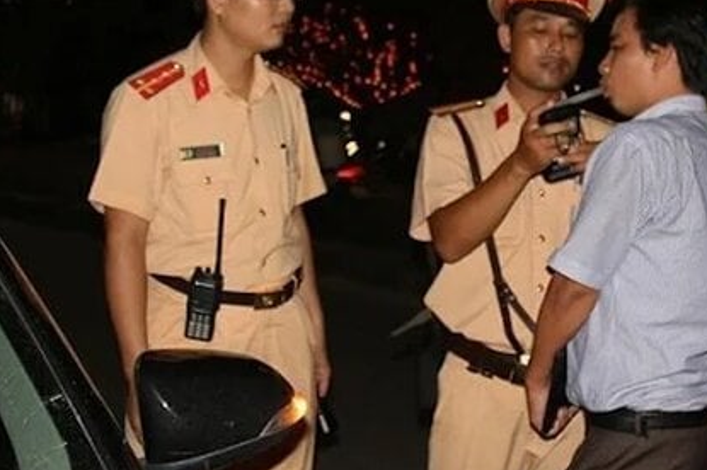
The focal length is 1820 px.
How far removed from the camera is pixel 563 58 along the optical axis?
415cm

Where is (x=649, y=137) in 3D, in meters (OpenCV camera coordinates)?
(0.57, -0.19, 3.51)

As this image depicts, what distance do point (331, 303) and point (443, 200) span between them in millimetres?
8914

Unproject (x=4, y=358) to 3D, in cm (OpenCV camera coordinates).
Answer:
(-46, 16, 239)

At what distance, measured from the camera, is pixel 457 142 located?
4215 millimetres

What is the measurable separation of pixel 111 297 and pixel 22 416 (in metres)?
1.68

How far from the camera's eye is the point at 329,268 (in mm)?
14919

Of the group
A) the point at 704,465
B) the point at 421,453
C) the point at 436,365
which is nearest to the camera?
the point at 704,465

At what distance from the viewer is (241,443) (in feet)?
8.31

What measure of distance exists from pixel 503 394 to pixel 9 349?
1994mm

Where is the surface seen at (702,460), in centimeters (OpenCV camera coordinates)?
(71, 46, 371)

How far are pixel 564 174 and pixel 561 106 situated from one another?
0.93ft

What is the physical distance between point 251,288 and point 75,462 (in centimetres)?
189

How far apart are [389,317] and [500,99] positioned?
26.6ft

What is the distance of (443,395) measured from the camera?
169 inches

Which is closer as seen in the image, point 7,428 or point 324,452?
point 7,428

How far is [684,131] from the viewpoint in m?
3.57

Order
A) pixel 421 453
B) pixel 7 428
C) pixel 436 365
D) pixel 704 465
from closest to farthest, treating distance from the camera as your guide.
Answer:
pixel 7 428 → pixel 704 465 → pixel 436 365 → pixel 421 453

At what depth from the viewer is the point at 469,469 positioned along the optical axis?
4.23m

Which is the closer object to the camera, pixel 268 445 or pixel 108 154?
pixel 268 445

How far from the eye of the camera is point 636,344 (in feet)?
11.9

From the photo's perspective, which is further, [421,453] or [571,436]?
[421,453]

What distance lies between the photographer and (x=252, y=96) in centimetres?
424
